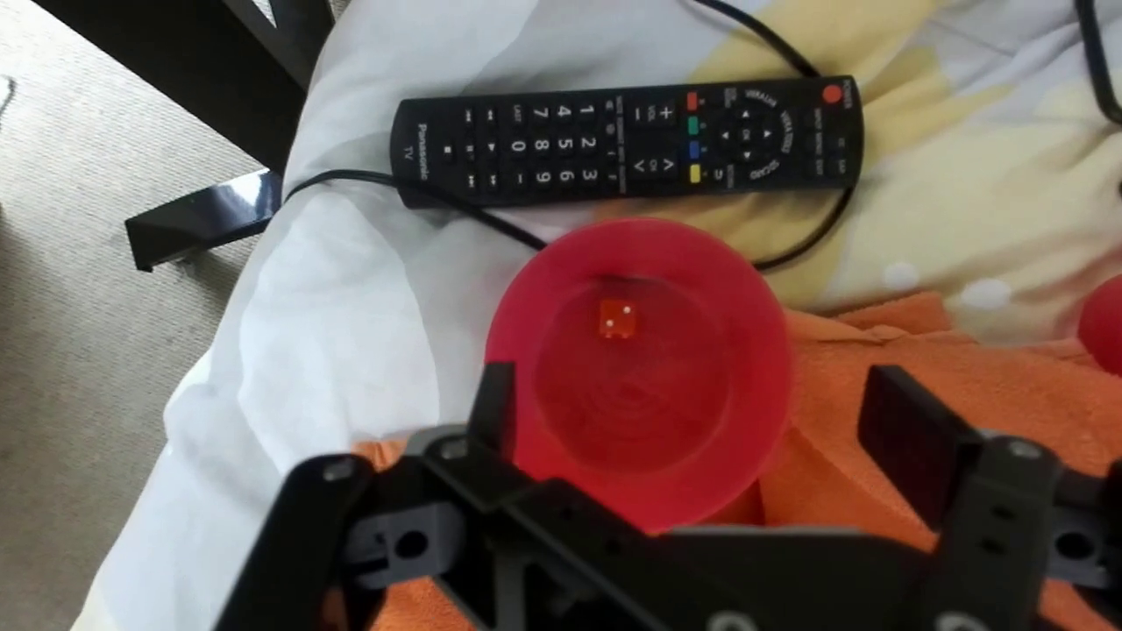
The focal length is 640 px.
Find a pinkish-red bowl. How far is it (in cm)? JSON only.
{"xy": [762, 386], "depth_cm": 26.0}
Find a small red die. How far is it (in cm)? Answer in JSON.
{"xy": [618, 319], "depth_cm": 28.9}
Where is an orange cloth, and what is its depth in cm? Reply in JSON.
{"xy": [1043, 386], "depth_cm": 24.6}
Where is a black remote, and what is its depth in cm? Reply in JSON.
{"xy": [627, 142], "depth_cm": 29.0}
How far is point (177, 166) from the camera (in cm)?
100.7
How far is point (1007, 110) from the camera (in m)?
0.304
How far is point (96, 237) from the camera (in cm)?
100.5
